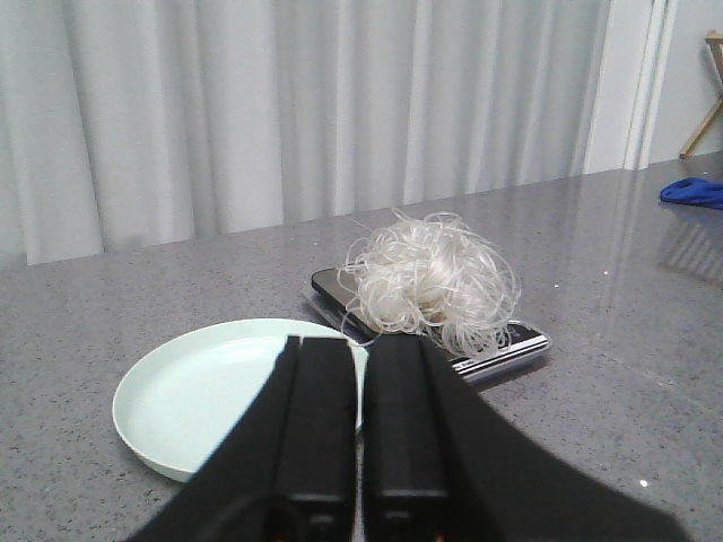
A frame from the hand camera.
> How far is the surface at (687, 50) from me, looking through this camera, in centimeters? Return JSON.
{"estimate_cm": 114.8}
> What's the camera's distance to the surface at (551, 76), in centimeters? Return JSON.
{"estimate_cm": 102.3}
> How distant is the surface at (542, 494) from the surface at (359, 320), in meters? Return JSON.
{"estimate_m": 0.399}
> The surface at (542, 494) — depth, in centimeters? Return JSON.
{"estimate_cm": 6.5}
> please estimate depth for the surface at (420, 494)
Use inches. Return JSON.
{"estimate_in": 2.9}
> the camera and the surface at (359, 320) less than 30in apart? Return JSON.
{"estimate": true}
